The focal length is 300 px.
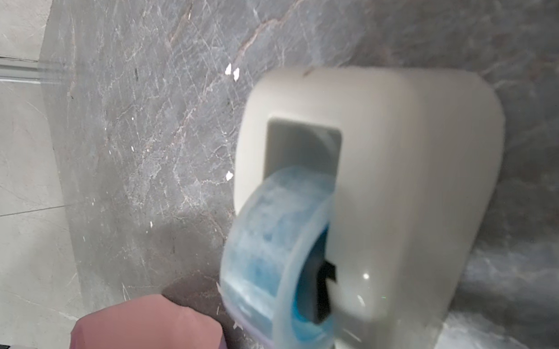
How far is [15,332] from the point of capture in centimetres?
59.7

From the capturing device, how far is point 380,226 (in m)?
0.06

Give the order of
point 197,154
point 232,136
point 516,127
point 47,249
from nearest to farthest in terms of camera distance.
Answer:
point 516,127
point 232,136
point 197,154
point 47,249

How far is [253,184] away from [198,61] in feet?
0.42

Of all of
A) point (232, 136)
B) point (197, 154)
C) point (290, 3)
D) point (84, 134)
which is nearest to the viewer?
point (290, 3)

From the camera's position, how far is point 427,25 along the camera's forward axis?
0.10 meters

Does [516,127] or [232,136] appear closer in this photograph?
[516,127]

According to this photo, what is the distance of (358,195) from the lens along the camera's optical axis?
0.200 ft

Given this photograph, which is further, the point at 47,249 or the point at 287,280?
the point at 47,249

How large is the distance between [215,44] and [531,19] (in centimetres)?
13.7

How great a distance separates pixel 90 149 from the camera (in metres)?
0.40

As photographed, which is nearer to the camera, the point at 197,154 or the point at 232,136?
the point at 232,136

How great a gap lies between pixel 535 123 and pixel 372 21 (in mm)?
56

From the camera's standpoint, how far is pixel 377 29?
0.11 m

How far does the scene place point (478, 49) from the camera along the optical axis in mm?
88

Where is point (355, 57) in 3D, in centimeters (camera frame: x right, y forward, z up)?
(2.7, 11.3, 3.8)

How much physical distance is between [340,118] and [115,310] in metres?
0.28

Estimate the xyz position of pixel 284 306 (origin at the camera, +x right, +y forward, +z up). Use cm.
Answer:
(0.1, 6.3, -2.7)

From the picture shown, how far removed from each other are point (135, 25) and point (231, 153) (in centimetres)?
14.8

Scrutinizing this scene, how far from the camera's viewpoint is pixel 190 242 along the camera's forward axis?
0.727 feet

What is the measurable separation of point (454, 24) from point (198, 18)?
0.458ft

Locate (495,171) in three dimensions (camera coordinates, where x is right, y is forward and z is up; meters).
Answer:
(0.057, 0.084, 0.000)

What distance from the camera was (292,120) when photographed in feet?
0.24
